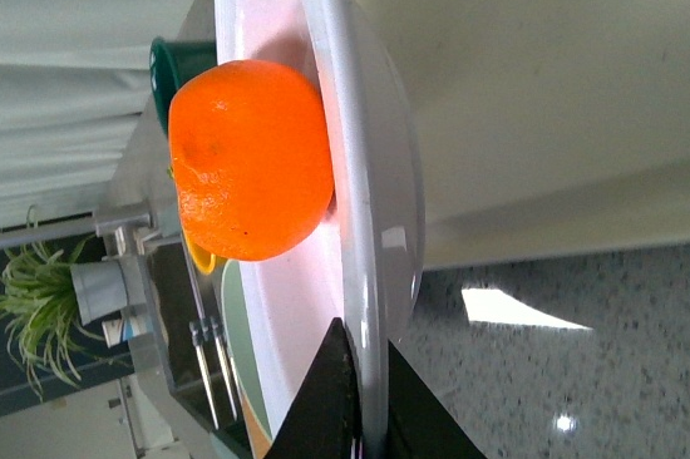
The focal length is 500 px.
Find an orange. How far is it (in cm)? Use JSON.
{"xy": [249, 133], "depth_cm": 13.0}
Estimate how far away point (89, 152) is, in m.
0.94
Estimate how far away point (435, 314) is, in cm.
24.7
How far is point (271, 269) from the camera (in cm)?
20.4
